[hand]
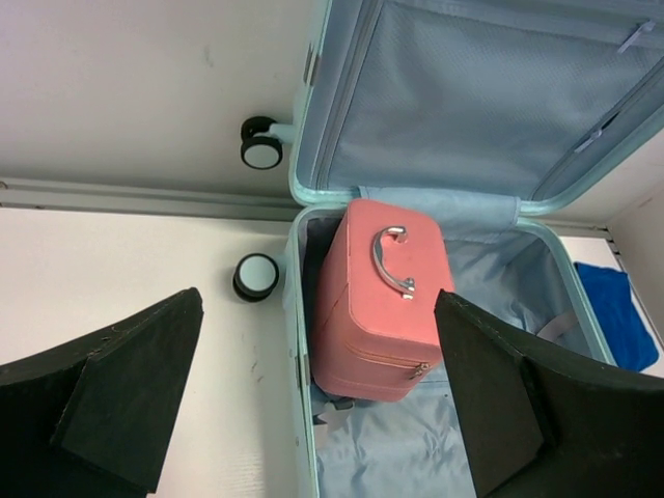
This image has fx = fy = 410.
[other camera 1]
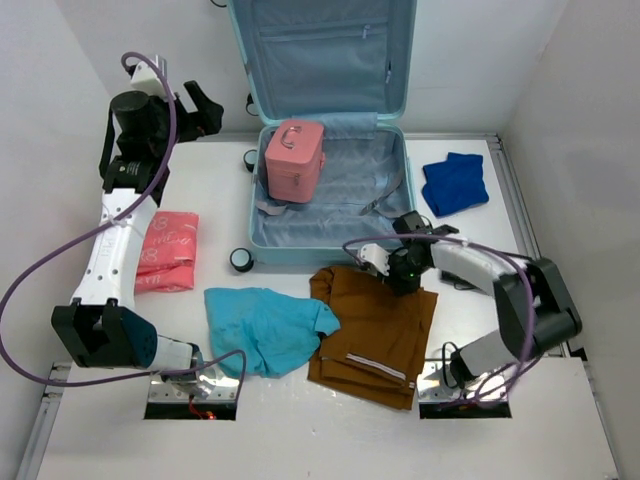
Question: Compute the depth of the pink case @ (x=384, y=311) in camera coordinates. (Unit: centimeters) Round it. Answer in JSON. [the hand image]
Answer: {"value_cm": 39}

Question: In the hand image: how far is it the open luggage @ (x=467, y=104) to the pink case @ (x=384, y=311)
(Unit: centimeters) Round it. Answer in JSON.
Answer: {"value_cm": 24}

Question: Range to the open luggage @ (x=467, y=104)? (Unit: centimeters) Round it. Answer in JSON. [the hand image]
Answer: {"value_cm": 44}

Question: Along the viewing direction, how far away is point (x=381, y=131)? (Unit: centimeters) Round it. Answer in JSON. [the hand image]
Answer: {"value_cm": 45}

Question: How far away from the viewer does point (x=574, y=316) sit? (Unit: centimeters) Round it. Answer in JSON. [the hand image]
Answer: {"value_cm": 57}

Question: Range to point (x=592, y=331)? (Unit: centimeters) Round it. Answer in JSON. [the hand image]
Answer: {"value_cm": 55}

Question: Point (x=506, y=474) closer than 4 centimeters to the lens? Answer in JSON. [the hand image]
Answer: {"value": false}

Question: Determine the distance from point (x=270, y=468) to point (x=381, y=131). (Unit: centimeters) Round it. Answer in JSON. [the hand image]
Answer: {"value_cm": 40}

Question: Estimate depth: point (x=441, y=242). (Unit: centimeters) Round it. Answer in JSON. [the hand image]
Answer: {"value_cm": 49}

